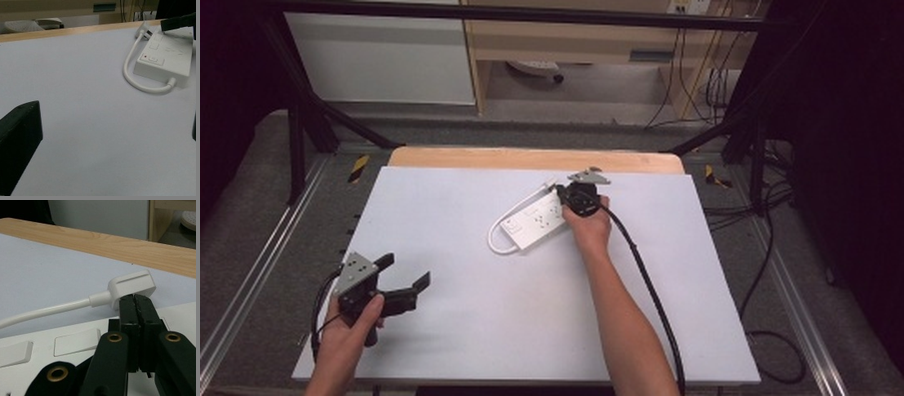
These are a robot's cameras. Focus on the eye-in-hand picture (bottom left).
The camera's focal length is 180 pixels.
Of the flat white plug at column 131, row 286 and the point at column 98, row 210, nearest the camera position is the flat white plug at column 131, row 286.
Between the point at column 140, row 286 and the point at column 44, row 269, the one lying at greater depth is the point at column 44, row 269.
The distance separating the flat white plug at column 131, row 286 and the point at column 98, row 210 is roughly 55.2 in.
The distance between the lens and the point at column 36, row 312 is 5.6 in.
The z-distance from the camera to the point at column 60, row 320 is 6.5 in.
